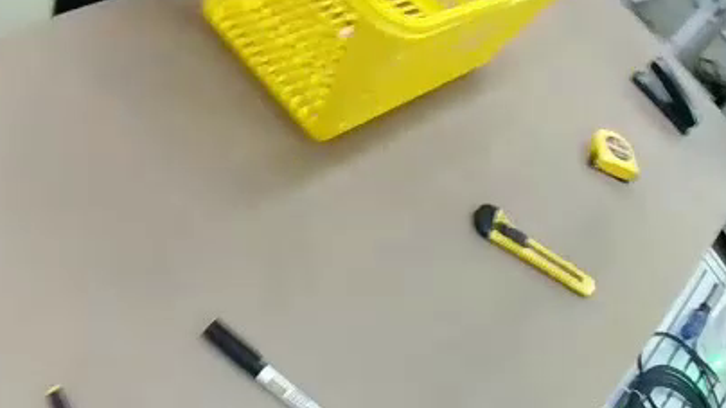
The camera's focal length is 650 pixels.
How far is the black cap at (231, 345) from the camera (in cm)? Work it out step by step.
True size ≈ 5.0 cm
Edges: (207, 325), (261, 370)
Size in pixels = √((261 − 207)² + (370 − 325)²) = 70 px
Distance = focal length × true size ÷ size in pixels = 650 × 5.0 ÷ 70 = 46.4 cm
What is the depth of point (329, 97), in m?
0.516
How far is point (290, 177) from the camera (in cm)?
55.8
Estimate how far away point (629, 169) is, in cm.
72.3
